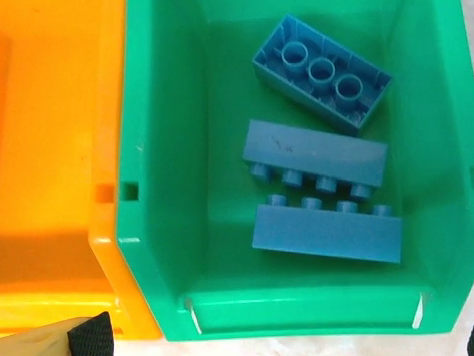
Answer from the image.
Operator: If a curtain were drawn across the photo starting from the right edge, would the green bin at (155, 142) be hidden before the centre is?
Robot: no
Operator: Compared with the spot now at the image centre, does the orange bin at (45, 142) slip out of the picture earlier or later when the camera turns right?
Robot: earlier
